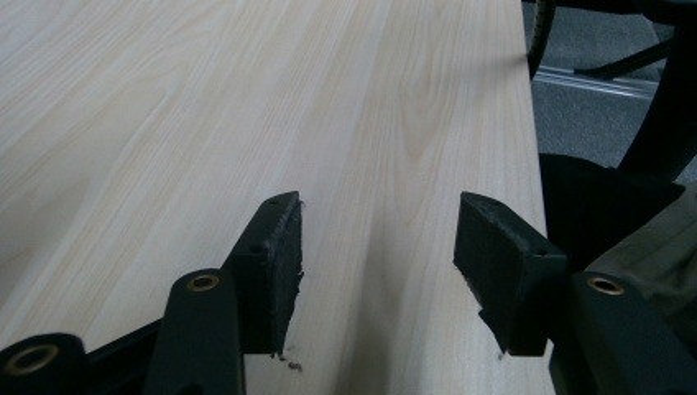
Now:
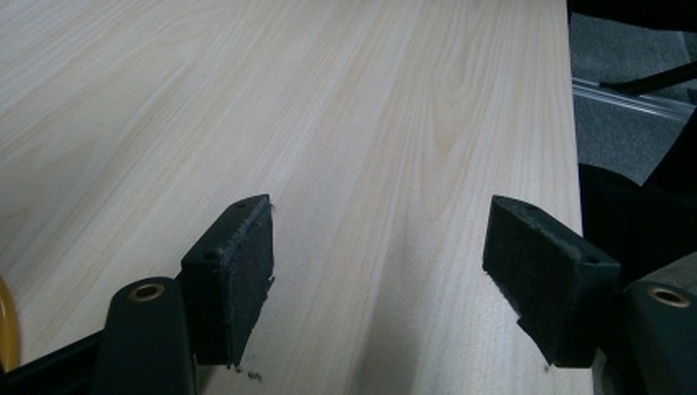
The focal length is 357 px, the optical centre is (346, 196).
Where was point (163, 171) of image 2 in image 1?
[154, 201]
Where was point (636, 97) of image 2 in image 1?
[610, 81]
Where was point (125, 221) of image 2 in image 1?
[123, 251]
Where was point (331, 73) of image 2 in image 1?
[305, 93]
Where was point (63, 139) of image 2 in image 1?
[57, 179]
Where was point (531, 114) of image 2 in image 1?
[494, 116]
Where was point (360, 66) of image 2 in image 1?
[332, 84]
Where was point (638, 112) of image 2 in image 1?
[614, 95]
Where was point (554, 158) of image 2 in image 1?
[517, 156]
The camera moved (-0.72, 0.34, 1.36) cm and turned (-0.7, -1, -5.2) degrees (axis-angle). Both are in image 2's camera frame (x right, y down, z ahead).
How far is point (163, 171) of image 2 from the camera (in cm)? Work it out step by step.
In image 1: (154, 201)
Lens distortion: small
Corrected for the turn = (154, 201) rotated by (0.7, 1, 5.2) degrees = (162, 180)
Disparity in y = 180 - 171 = 9 px, too small to triangulate
Depth ~ 16.7 cm
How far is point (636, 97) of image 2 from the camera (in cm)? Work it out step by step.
In image 1: (610, 81)
Lens distortion: small
Corrected for the turn = (610, 81) rotated by (0.7, 1, 5.2) degrees = (631, 100)
Disparity in x = 631 - 636 = -5 px, too small to triangulate
Depth ~ 116.8 cm
